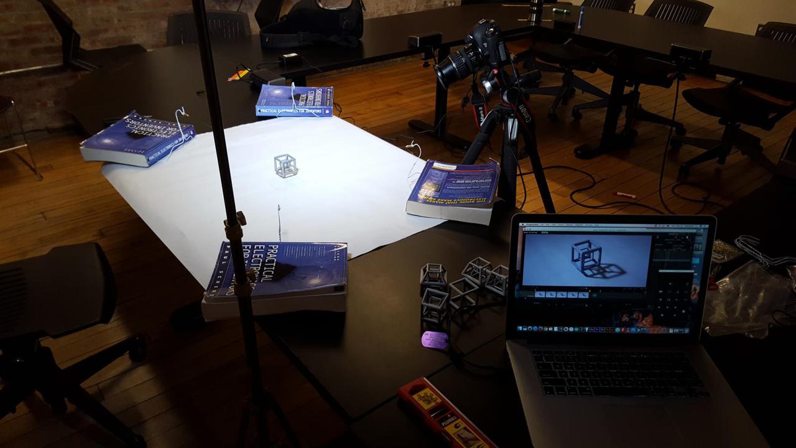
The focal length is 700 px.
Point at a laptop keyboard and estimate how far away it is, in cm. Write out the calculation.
Pixel: (617, 374)
Edge pixels: (536, 369), (699, 379)
Size in the image = sqrt((699 - 536)^2 + (379 - 369)^2) = 163 px
Physical size: about 26.4 cm
Distance from the camera = focal length * physical size / size in the image = 700 * 26.4 / 163 = 113.4 cm
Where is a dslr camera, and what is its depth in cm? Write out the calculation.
Pixel: (474, 54)
Edge pixels: (439, 81), (500, 34)
Size in the image = sqrt((500 - 439)^2 + (81 - 34)^2) = 77 px
Physical size: about 20.2 cm
Distance from the camera = focal length * physical size / size in the image = 700 * 20.2 / 77 = 183.6 cm
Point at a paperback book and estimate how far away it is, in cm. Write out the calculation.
Pixel: (281, 278)
Edge pixels: (204, 292), (346, 270)
Size in the image = sqrt((346 - 204)^2 + (292 - 270)^2) = 144 px
Physical size: about 26.4 cm
Distance from the camera = focal length * physical size / size in the image = 700 * 26.4 / 144 = 128.3 cm
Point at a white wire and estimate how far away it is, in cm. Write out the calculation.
Pixel: (181, 133)
Edge pixels: (167, 161), (184, 106)
Size in the image = sqrt((184 - 167)^2 + (161 - 106)^2) = 58 px
Physical size: about 15.0 cm
Distance from the camera = focal length * physical size / size in the image = 700 * 15.0 / 58 = 181.0 cm
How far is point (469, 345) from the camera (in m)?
1.211
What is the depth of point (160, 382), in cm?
183.3
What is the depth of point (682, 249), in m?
1.168
